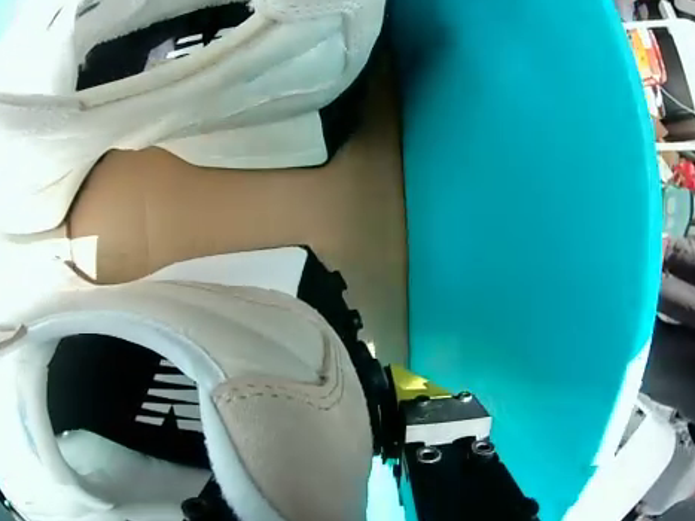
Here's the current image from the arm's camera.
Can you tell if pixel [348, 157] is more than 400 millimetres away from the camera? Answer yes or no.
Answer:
no
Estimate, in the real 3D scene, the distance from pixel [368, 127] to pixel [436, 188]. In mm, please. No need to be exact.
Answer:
around 58 millimetres
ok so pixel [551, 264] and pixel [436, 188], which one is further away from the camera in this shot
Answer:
pixel [436, 188]
